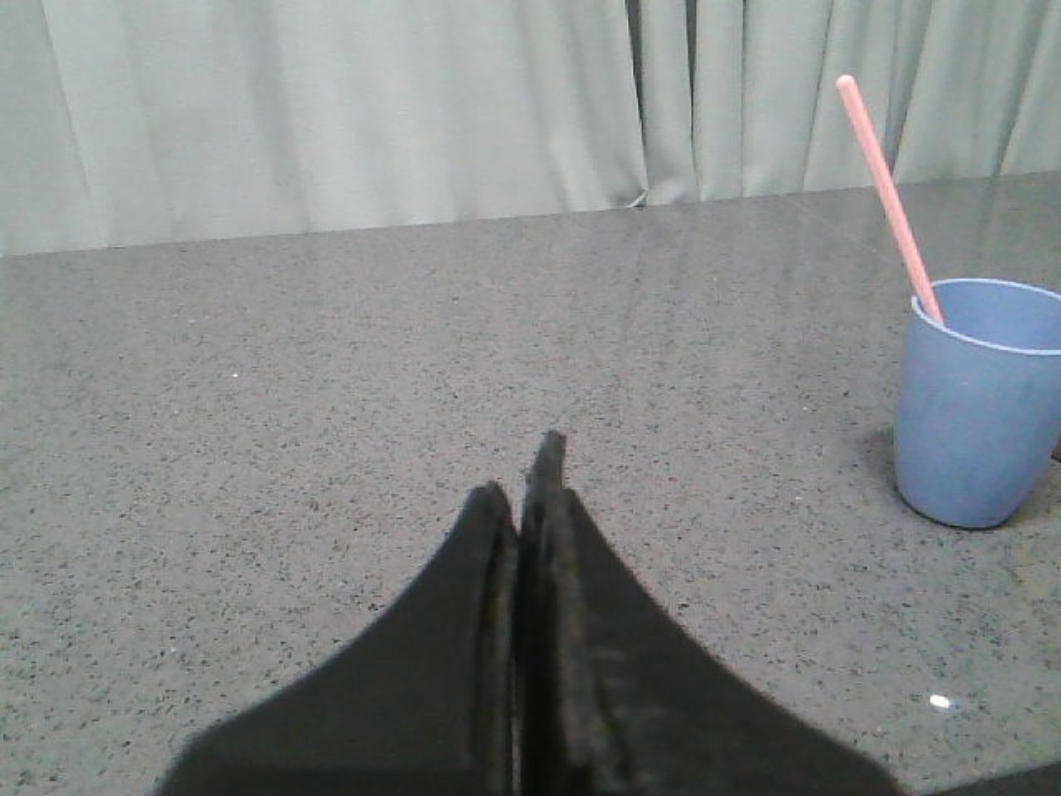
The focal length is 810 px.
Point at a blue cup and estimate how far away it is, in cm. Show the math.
Location: (978, 415)
Edges: (978, 279), (978, 528)
Size in the image = 528 − 279 = 249 px
Physical size ≈ 12.1 cm
Distance from the camera = focal length × physical size ÷ size in the image = 810 × 12.1 ÷ 249 = 39.4 cm
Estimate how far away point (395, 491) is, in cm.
43.4
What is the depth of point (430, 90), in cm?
76.0
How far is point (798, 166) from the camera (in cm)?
87.5
